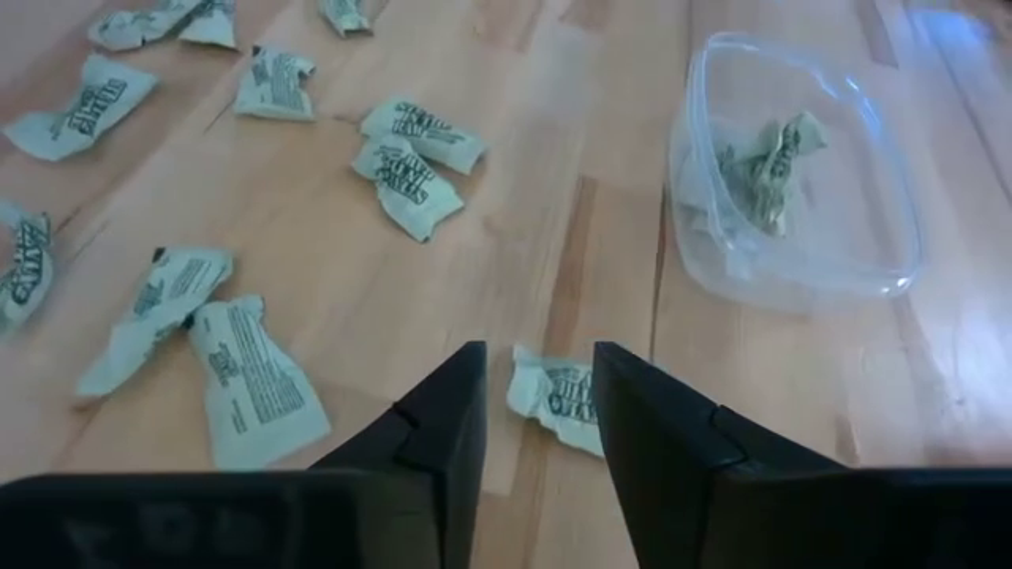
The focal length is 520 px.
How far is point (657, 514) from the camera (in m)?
0.074
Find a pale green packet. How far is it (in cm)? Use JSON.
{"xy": [419, 198], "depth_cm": 21.6}
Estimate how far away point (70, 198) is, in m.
0.193
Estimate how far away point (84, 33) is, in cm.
23.9
